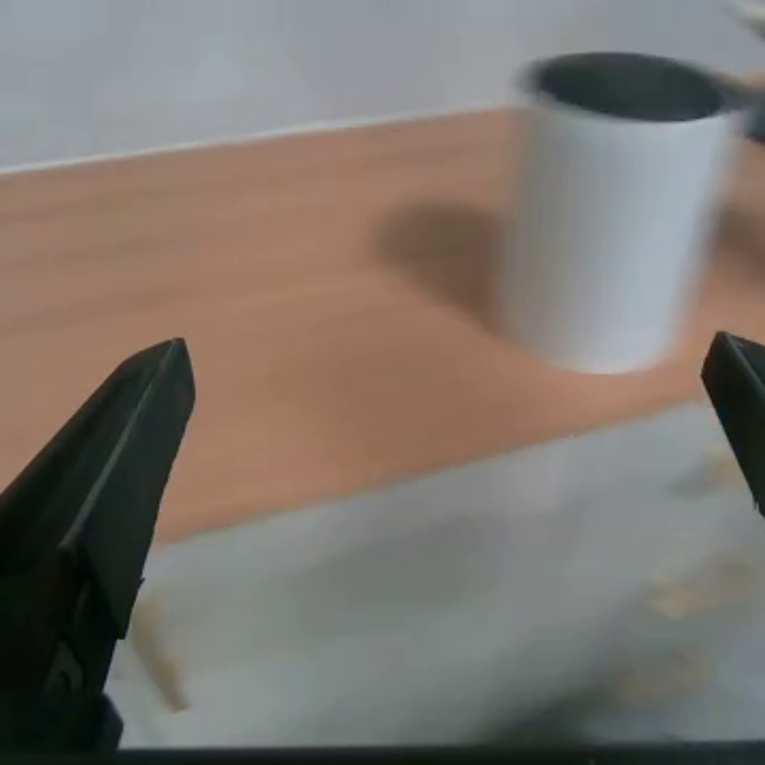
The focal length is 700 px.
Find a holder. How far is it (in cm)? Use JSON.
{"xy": [606, 202], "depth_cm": 44.5}
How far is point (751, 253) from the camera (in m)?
0.678
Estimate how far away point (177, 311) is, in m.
0.590
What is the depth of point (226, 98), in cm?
85.8
